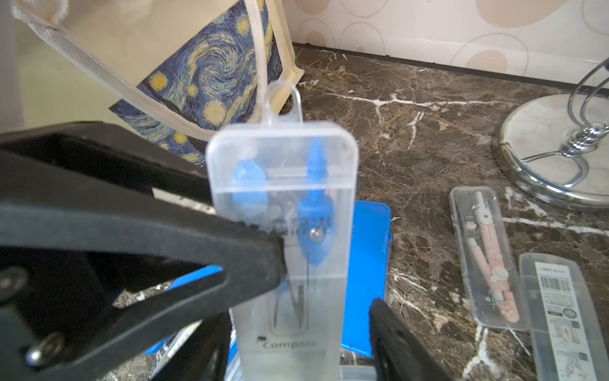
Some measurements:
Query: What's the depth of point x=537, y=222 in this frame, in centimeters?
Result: 25.8 centimeters
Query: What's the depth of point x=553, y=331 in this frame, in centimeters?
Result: 20.5 centimeters
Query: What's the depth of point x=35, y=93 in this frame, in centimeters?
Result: 15.5 centimeters
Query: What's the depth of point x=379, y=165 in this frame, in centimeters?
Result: 33.0 centimeters
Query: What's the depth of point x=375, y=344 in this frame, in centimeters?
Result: 8.7 centimeters
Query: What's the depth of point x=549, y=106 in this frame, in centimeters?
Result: 28.8 centimeters
